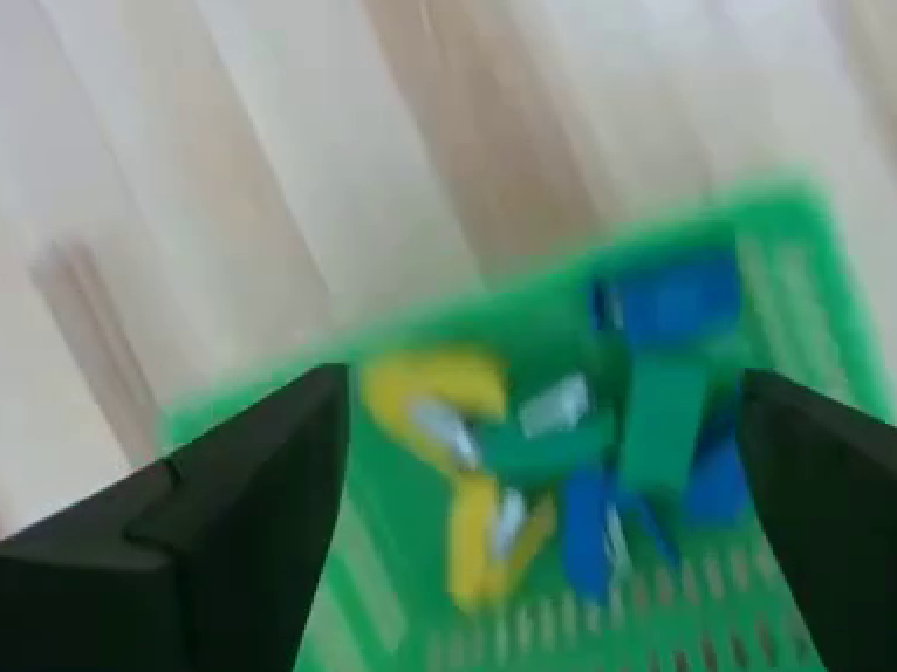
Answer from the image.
**Question:** vertical gripper-frame offset to the green basket at pixel column 699, row 624?
(A) down by 9.9 centimeters (B) up by 9.9 centimeters
**Answer:** (A)

**Question:** What's the along-axis gap between the gripper tips and the green basket at pixel column 699, row 624?
(A) 5.5 centimeters (B) 8.7 centimeters (C) 13.9 centimeters
**Answer:** (A)

**Question:** How should I move, left or right, to get my gripper in line with the green basket at pixel column 699, row 624?
(A) left (B) right
**Answer:** (B)

